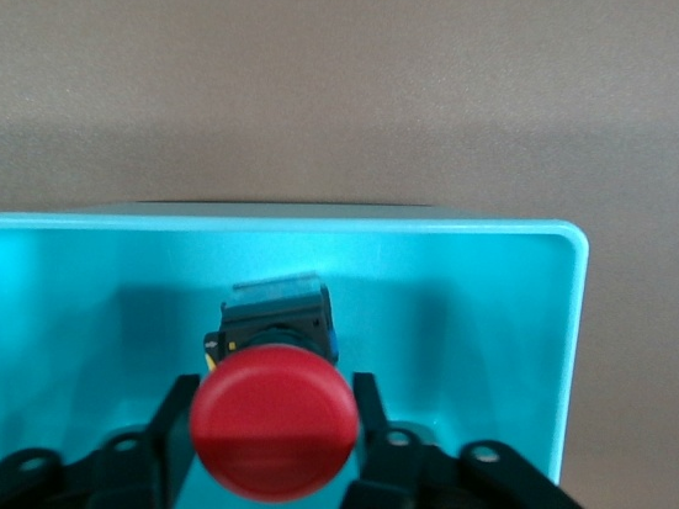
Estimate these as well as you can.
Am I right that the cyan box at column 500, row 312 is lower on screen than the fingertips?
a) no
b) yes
a
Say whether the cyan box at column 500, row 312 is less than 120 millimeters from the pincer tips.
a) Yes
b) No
a
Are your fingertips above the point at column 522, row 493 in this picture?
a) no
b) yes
b
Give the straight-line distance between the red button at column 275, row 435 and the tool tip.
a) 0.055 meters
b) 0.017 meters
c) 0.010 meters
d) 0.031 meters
a
